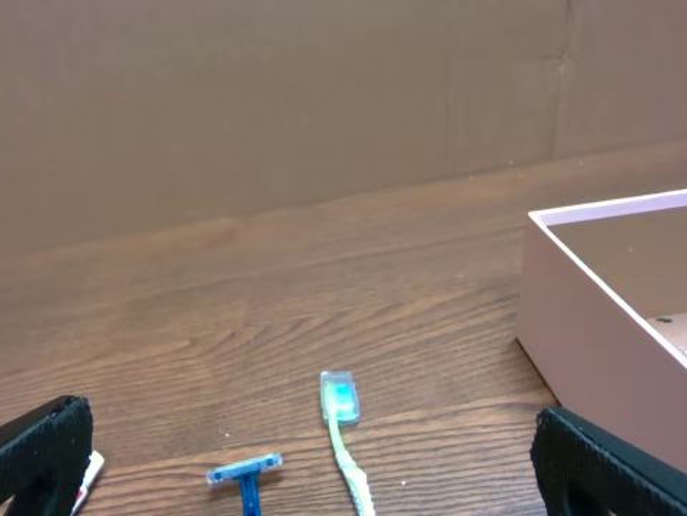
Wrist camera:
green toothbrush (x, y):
<349, 467>
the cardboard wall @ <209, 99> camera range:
53.1 cm
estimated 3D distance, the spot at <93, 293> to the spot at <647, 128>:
72.6 cm
